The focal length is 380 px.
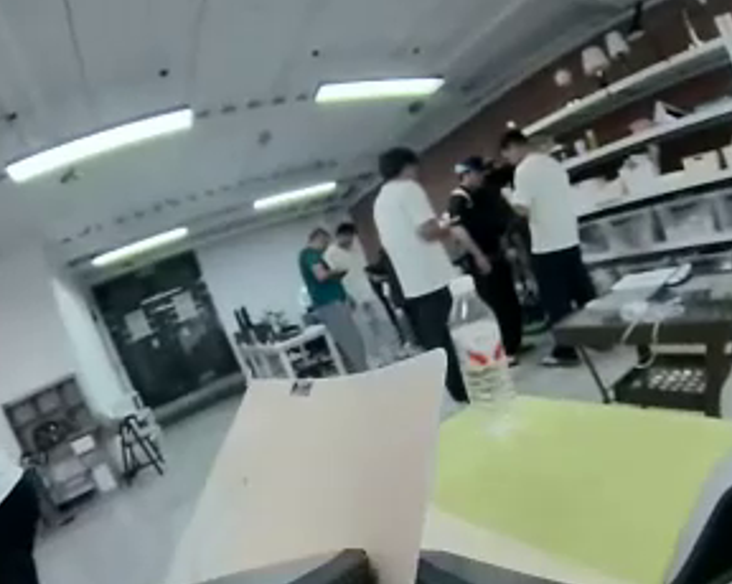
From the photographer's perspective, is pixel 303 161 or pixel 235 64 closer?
pixel 235 64

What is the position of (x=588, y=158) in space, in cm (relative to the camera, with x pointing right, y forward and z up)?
(182.4, 293.9, 116.5)

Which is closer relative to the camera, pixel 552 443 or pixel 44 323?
pixel 552 443

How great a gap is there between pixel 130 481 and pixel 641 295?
456.6 cm

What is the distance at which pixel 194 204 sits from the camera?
5.07 m

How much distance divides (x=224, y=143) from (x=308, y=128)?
97.1 centimetres

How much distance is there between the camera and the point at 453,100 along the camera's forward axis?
15.053 feet

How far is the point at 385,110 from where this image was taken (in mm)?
4575

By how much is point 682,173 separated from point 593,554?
10.271ft

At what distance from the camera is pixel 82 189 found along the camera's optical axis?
3.27 meters

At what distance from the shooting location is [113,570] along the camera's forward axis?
182.9cm

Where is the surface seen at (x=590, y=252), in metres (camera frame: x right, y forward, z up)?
(1.967, 3.139, 0.399)

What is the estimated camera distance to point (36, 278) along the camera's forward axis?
3.46 m

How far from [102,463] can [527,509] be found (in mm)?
4210

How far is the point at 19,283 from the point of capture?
334.6cm

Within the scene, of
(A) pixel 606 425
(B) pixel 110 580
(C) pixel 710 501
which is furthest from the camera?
(B) pixel 110 580

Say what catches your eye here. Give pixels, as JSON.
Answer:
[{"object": "thin lid", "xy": [308, 481]}]

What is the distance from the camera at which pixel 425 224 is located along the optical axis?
7.449 feet
